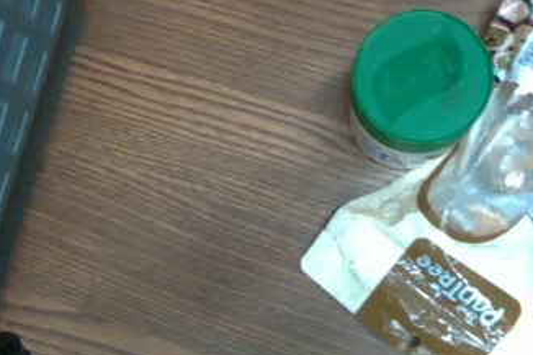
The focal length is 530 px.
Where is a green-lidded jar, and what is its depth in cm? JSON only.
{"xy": [421, 77], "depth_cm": 24.4}
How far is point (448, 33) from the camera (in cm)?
24.4
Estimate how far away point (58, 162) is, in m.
0.343
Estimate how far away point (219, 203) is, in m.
0.331
